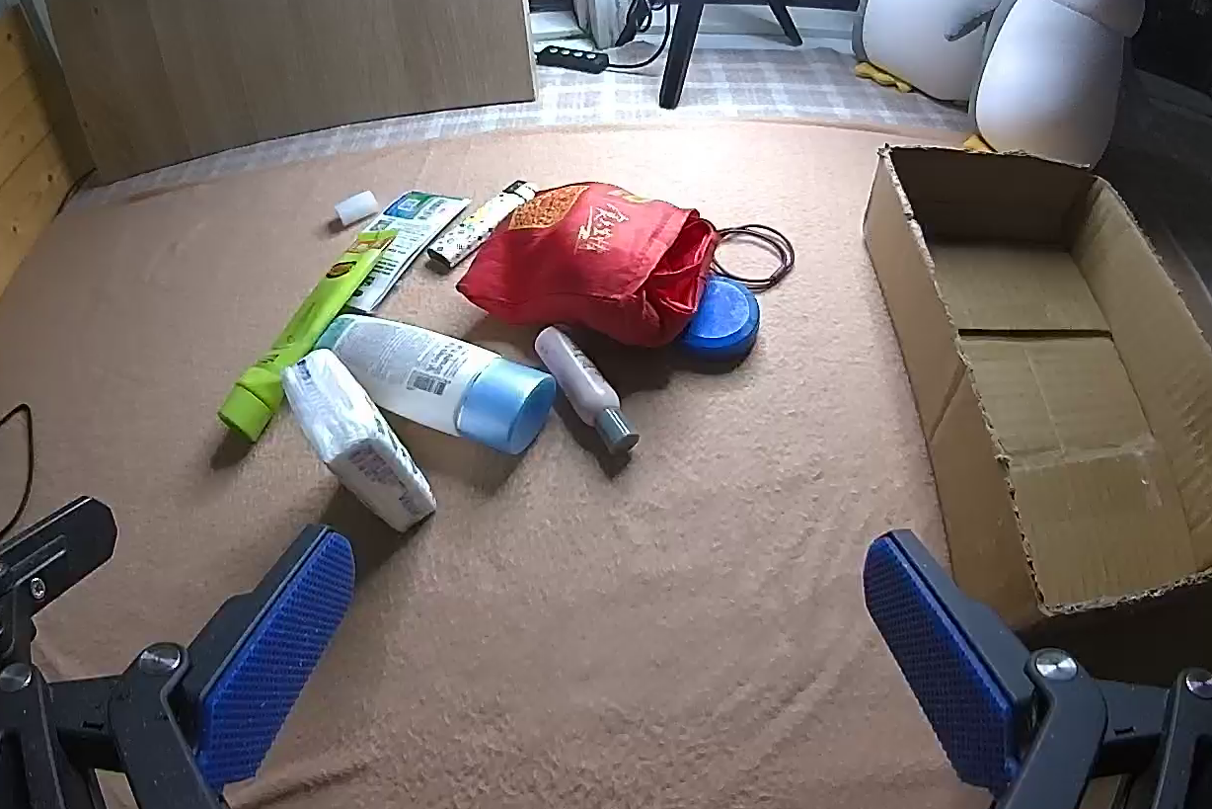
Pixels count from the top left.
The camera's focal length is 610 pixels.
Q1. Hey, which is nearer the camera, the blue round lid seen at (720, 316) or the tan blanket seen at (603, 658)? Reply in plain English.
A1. Between the blue round lid seen at (720, 316) and the tan blanket seen at (603, 658), the lens is nearest to the tan blanket.

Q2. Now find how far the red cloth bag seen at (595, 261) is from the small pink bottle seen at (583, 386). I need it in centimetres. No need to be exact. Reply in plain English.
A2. The vector from the small pink bottle seen at (583, 386) to the red cloth bag seen at (595, 261) has a length of 6 centimetres.

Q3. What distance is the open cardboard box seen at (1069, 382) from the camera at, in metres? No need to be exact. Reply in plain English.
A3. Along the camera's viewing axis, the open cardboard box seen at (1069, 382) is 0.27 metres out.

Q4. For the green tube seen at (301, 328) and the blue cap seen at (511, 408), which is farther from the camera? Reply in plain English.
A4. In terms of distance to the camera, between the green tube seen at (301, 328) and the blue cap seen at (511, 408) the larger belongs to the green tube.

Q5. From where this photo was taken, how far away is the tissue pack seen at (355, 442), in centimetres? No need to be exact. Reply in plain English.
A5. The estimated depth of the tissue pack seen at (355, 442) from the camera is 20 centimetres.

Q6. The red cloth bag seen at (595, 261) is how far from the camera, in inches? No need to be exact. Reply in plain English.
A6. The distance from the camera to the red cloth bag seen at (595, 261) is 11 inches.

